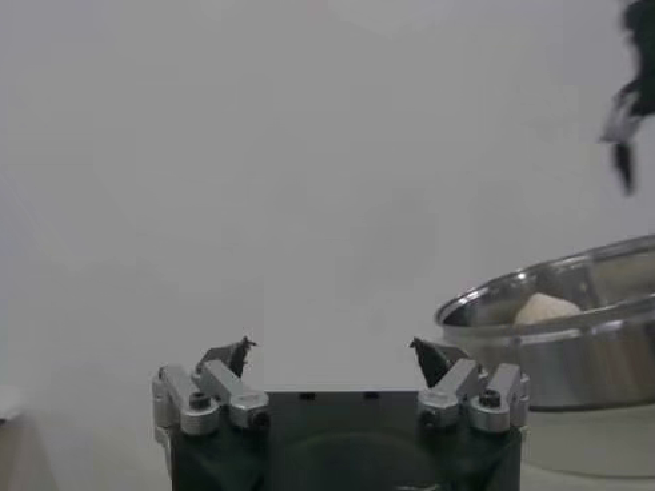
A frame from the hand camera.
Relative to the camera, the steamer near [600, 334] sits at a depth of 31 cm.
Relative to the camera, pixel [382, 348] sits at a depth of 62 cm.
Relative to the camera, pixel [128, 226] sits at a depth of 60 cm.
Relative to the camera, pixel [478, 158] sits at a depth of 62 cm.
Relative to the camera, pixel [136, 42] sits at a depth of 59 cm.
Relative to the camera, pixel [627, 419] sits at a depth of 31 cm.
